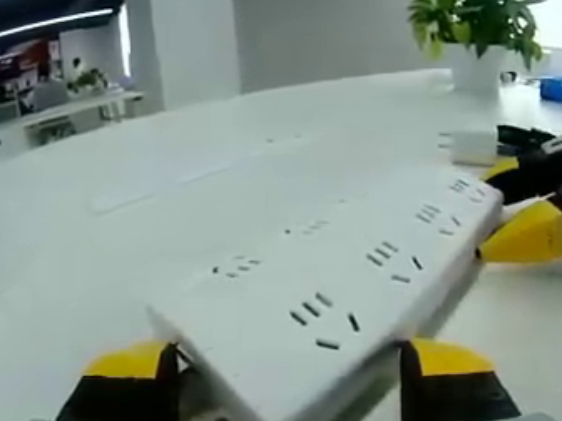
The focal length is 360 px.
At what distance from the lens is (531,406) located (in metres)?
0.089

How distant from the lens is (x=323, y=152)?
1.265ft

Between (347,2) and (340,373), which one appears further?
(347,2)

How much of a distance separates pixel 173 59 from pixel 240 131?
2.216m

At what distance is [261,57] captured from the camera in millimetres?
3346

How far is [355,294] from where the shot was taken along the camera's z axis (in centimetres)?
12.3

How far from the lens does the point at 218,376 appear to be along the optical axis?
0.097 meters

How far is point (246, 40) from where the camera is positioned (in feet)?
11.210

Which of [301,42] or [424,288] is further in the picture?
[301,42]

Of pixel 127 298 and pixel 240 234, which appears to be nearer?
pixel 127 298

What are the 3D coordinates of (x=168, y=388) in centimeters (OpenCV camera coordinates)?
(-3.1, 4.9, 8.5)

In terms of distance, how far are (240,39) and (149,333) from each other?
384.7 centimetres

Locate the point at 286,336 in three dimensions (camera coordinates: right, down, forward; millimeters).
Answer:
(2, 40, 107)

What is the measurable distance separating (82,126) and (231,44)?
216.2 centimetres

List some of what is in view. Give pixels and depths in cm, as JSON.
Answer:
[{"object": "long white power strip", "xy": [350, 281], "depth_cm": 13.0}, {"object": "potted plant", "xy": [479, 22], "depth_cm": 63.0}]

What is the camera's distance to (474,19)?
63.4 centimetres

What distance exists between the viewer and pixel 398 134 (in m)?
0.434

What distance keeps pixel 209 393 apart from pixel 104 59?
18.353 feet
